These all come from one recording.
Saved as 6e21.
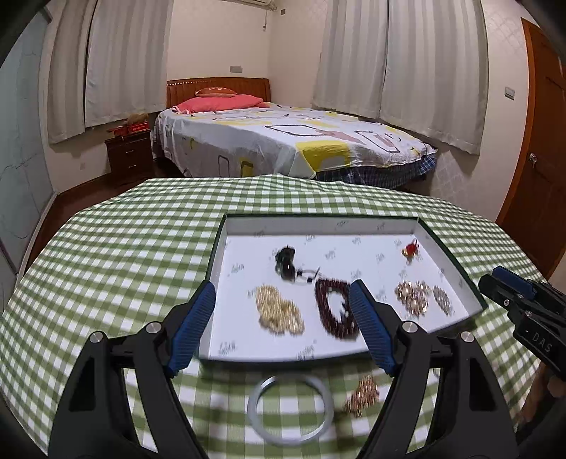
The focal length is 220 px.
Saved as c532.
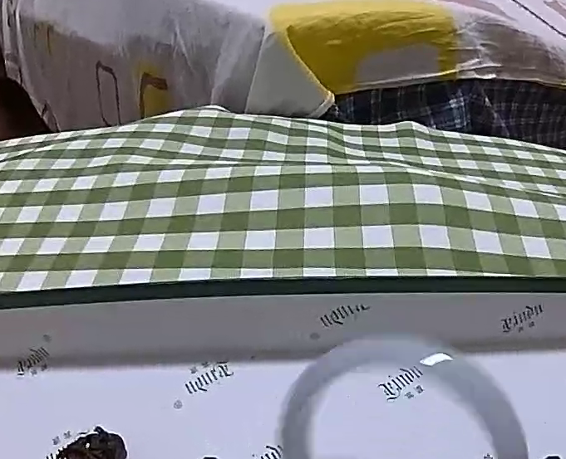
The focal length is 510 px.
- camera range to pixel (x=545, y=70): 24.7 inches
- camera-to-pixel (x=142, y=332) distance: 7.2 inches
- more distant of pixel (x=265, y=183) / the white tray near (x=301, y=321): Pixel (x=265, y=183)
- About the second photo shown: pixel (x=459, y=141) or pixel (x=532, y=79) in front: Pixel (x=459, y=141)
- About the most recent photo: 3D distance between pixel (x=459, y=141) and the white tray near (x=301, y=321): 11.2 inches
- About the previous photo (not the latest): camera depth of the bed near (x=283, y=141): 22.8 inches
